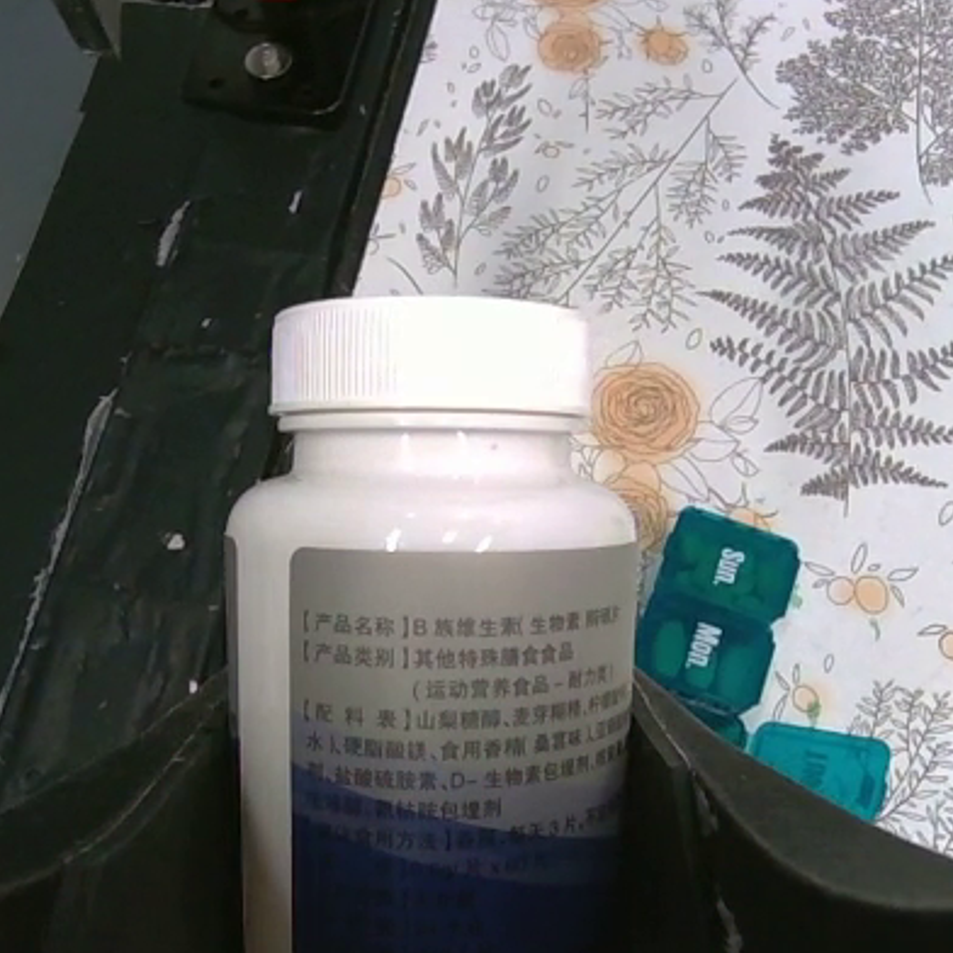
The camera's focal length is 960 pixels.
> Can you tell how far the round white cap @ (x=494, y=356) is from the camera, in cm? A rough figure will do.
10 centimetres
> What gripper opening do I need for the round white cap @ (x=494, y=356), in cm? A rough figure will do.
1 centimetre
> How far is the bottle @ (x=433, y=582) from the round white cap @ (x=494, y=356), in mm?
25 millimetres
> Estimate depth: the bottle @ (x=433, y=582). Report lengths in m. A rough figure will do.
0.10 metres
